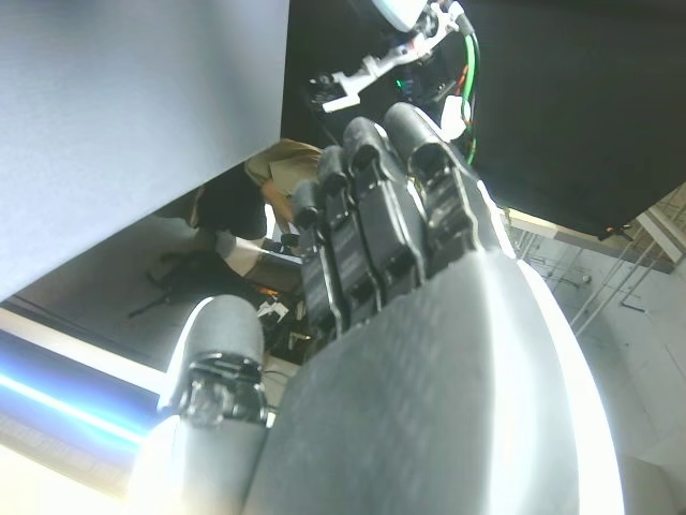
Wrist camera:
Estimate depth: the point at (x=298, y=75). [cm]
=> 76.1 cm.
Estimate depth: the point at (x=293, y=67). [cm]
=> 75.2 cm.
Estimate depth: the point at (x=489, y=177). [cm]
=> 92.7 cm.
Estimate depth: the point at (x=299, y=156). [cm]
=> 87.4 cm.
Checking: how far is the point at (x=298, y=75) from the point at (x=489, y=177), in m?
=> 0.527 m.
